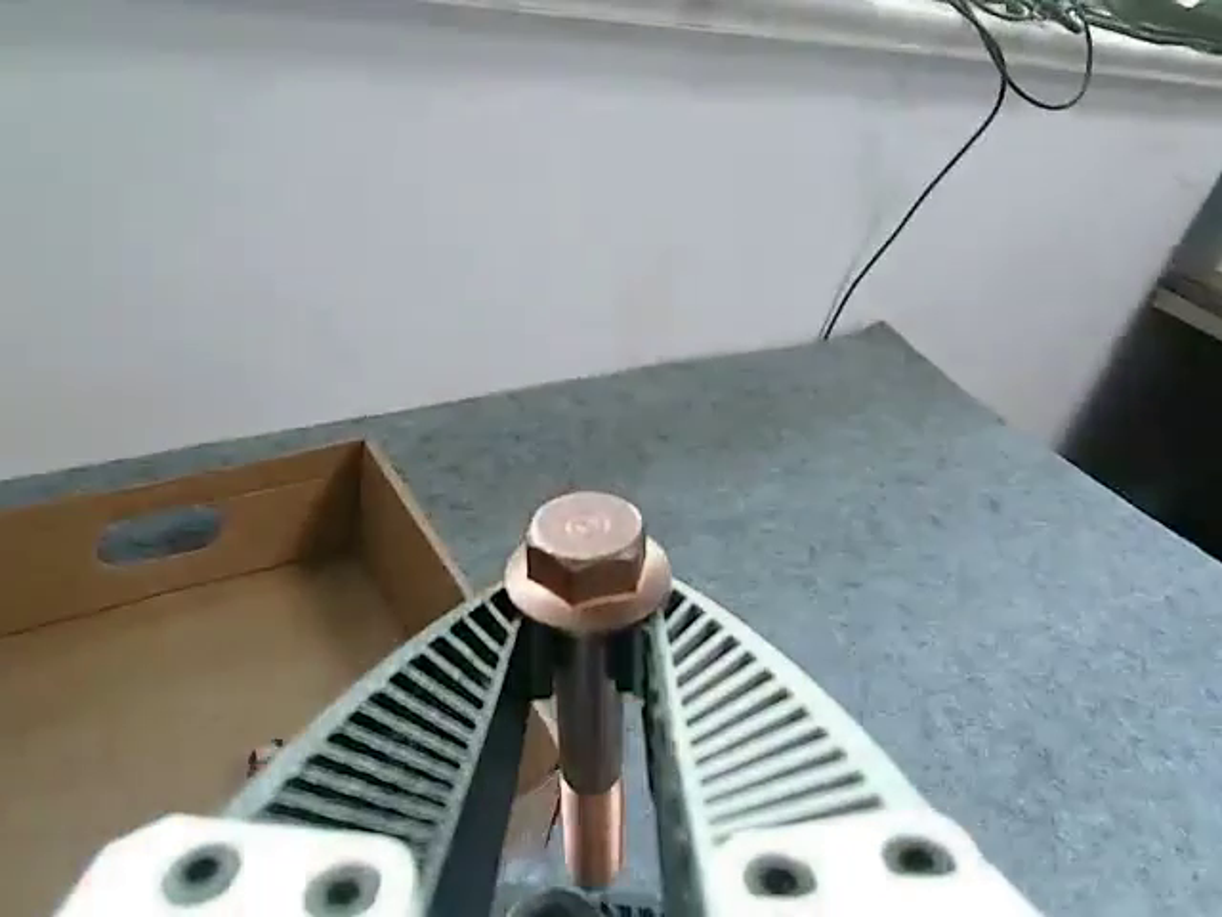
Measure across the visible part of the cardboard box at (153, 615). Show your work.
Physical size ≈ 12.5 cm
Endpoints: (81, 496), (245, 766)
Size in pixels = √((245 - 81)² + (766 - 496)²) = 316 px
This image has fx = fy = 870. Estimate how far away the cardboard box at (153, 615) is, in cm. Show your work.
Depth = focal length · physical size / size in pixels = 870 · 12.5 / 316 = 34.4 cm
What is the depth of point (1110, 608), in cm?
54.0
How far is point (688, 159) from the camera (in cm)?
55.5
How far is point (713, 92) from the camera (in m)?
0.53
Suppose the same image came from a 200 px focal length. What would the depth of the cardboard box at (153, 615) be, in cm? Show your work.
Depth = focal length · physical size / size in pixels = 200 · 12.5 / 316 = 7.9 cm
